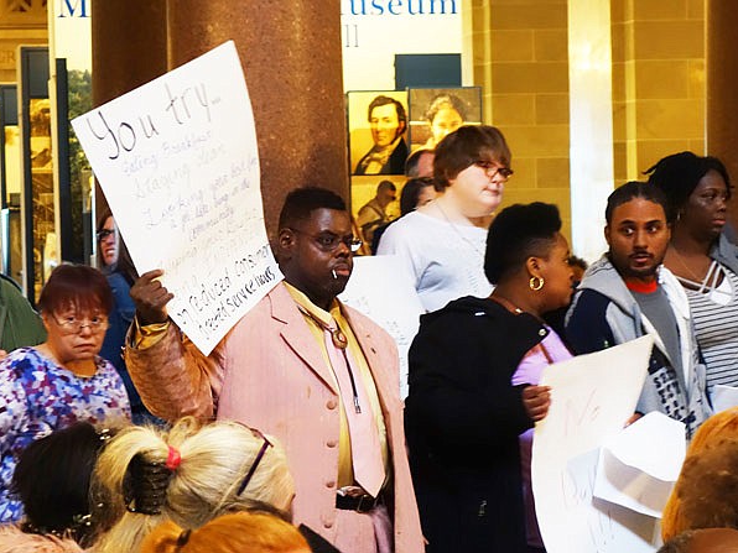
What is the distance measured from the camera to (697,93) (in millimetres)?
20202

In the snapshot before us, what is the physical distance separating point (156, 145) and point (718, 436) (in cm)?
150

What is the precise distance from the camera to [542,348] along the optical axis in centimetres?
780

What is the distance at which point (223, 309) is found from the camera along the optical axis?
660 cm

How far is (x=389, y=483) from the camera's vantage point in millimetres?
7049

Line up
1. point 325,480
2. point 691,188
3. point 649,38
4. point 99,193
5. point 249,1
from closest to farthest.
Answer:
1. point 325,480
2. point 249,1
3. point 691,188
4. point 99,193
5. point 649,38

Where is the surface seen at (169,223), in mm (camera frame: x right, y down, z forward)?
(-481, -128, 6207)

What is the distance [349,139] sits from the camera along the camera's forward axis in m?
19.8

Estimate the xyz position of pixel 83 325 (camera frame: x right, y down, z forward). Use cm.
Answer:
(-87, 15, 789)

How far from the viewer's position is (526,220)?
791 cm

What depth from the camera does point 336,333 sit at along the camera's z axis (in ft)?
23.1

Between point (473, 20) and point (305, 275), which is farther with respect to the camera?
point (473, 20)

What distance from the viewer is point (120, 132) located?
234 inches

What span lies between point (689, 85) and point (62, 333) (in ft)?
42.2

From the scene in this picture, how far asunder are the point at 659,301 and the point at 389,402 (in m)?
1.98

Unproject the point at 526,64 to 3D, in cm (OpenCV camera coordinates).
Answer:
(133, -178, 2171)

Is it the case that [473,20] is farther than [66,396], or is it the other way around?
[473,20]

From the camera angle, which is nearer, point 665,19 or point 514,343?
point 514,343

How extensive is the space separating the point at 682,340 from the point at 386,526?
2.10 meters

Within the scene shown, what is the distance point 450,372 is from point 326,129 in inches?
40.3

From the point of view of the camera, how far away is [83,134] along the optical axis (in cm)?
576

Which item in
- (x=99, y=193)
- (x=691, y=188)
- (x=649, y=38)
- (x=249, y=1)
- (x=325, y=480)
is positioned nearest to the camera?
(x=325, y=480)

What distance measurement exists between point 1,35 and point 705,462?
120 ft
